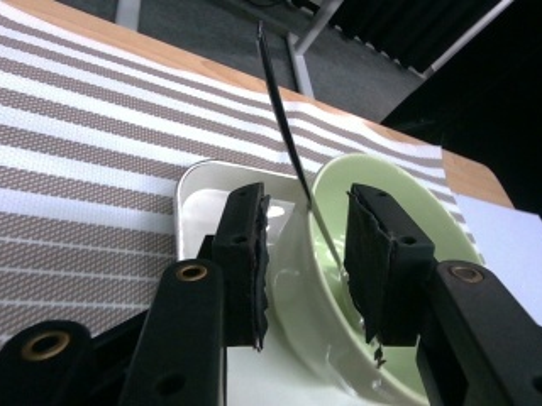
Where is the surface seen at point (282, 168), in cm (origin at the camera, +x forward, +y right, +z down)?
(25.9, 0.8, -2.4)

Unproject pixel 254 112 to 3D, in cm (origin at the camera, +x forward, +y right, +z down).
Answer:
(28.2, -1.2, -6.9)

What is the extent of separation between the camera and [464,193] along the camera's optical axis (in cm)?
41.4

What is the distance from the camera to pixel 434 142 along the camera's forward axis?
4.655ft

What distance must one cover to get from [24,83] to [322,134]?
0.212 meters

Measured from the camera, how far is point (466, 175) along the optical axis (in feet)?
1.564

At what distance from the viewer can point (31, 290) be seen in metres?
0.141

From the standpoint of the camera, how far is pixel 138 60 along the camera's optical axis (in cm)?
25.7

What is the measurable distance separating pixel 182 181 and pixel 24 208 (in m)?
0.068

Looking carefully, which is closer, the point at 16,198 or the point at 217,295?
the point at 217,295

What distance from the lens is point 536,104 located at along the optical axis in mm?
1164

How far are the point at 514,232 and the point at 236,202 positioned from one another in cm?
44.6

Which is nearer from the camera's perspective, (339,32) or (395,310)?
(395,310)

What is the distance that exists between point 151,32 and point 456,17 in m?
1.831

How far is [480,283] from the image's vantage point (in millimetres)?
65

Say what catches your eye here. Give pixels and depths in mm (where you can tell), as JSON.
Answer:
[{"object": "spoon handle", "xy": [282, 119]}, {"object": "plate", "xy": [202, 195], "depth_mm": 207}]

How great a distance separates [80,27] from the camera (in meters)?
0.249

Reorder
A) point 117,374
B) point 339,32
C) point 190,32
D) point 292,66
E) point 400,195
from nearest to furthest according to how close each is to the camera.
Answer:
point 117,374 → point 400,195 → point 190,32 → point 292,66 → point 339,32
